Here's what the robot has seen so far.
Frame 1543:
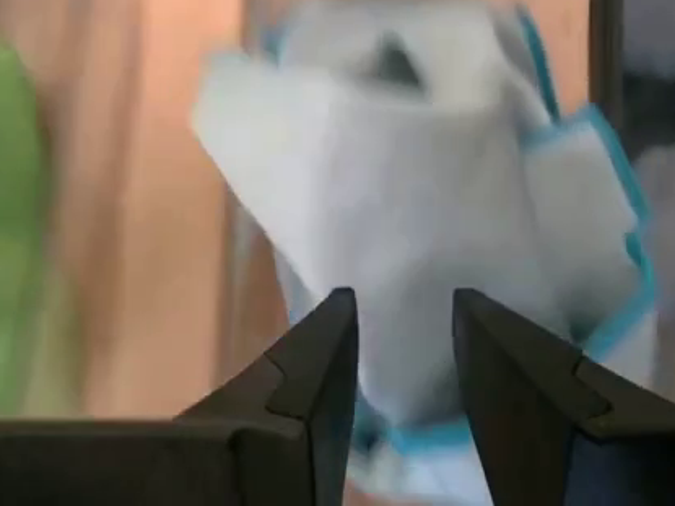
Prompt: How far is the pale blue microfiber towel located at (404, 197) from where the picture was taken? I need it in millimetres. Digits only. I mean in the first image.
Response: 132

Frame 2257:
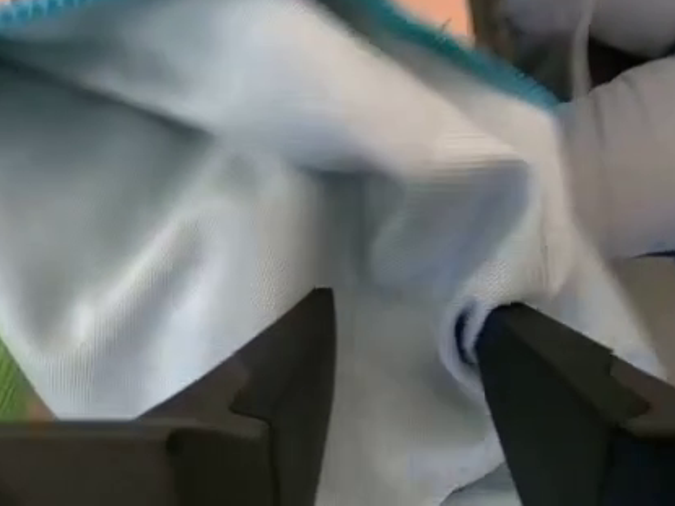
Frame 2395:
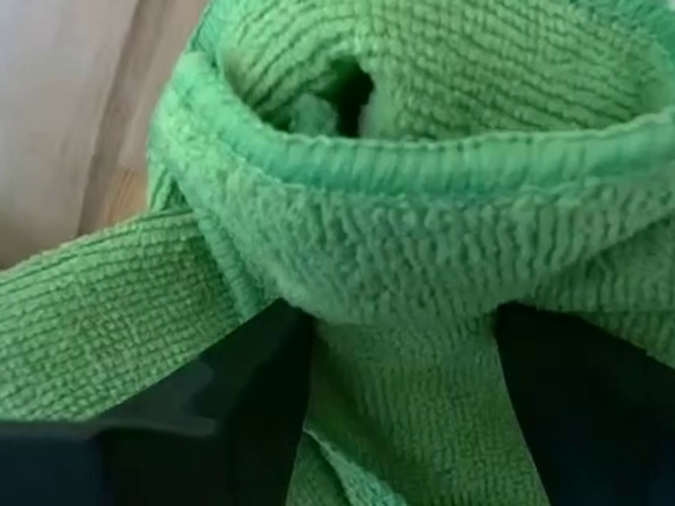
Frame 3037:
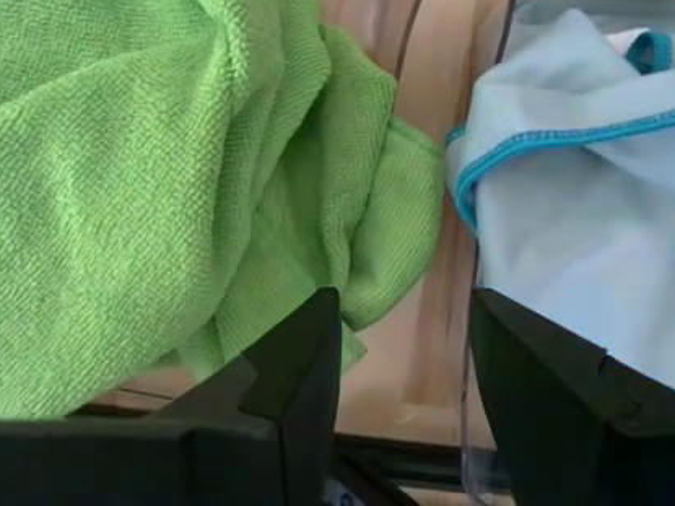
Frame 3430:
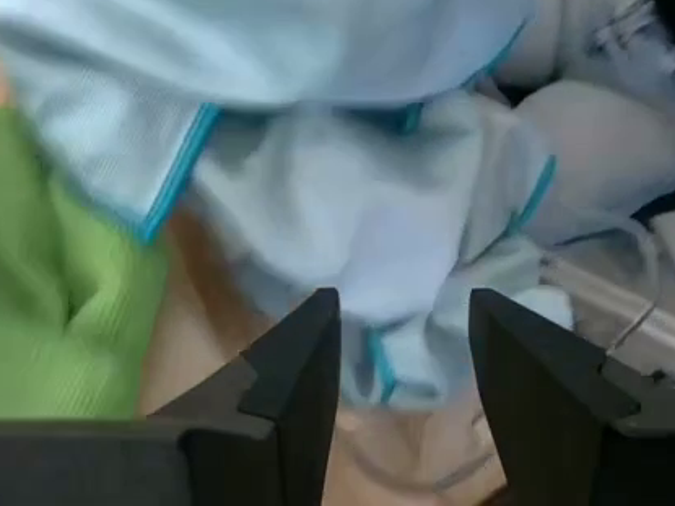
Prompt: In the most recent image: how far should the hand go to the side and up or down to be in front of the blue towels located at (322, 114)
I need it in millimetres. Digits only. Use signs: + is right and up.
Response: [-24, 24]

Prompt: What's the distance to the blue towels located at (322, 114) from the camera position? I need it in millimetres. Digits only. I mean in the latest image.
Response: 199

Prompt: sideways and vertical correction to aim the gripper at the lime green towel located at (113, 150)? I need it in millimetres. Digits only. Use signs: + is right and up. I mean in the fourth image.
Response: [-81, 22]

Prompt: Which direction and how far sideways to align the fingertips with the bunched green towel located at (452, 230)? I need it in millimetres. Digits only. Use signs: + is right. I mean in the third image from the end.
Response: 3

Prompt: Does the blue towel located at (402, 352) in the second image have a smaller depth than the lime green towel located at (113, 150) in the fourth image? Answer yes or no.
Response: yes

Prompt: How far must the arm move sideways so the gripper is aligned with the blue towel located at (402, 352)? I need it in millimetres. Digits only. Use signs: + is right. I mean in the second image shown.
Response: -1

